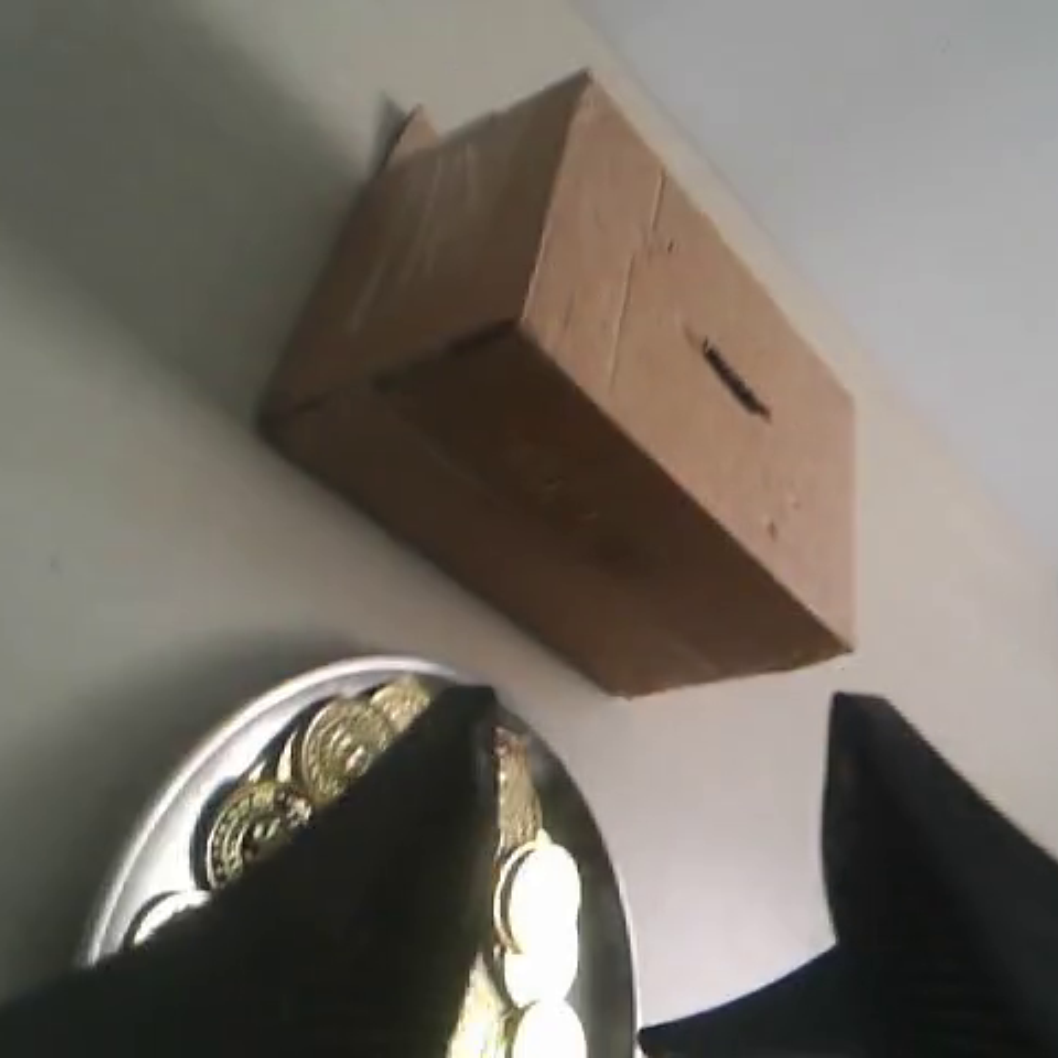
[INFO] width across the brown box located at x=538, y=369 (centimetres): 16
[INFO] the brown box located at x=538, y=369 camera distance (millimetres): 297
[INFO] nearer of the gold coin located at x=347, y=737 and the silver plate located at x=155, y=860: silver plate
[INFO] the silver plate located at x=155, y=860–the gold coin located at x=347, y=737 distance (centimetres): 6
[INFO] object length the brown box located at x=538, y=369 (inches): 9
